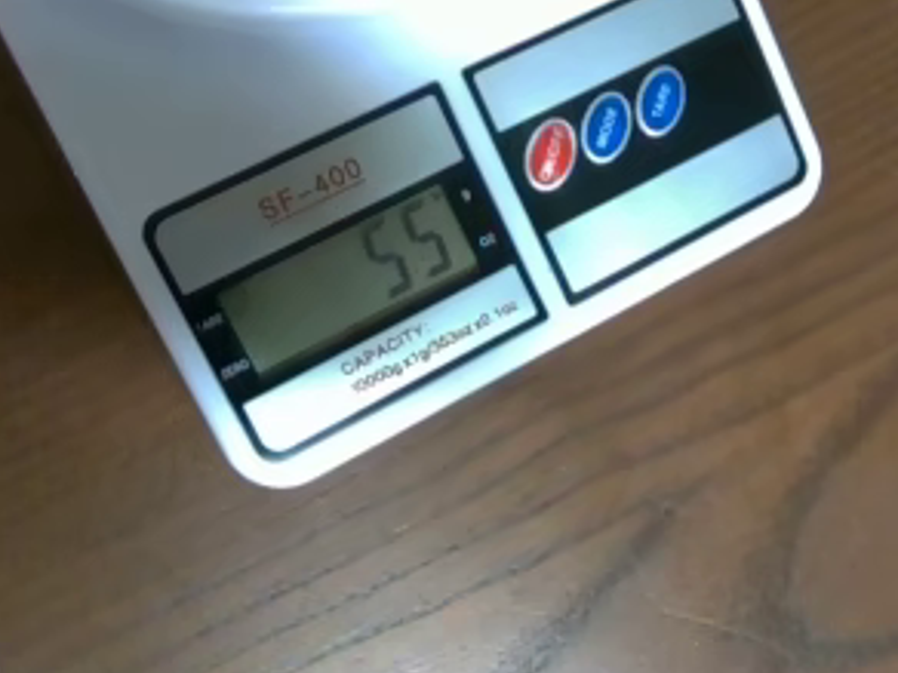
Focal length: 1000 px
Input: To grasp the display, what opening width is needed, in centimetres? Leave out the unit.
Output: 1.8
Input: What would the display measure tip to tip, in centimetres? Leave out the unit.
Output: 5.1
Input: Next, the distance between the scale at (x=416, y=90) and the display at (x=361, y=275). I need it in centimetres. Leave out the unit.
Output: 4.0
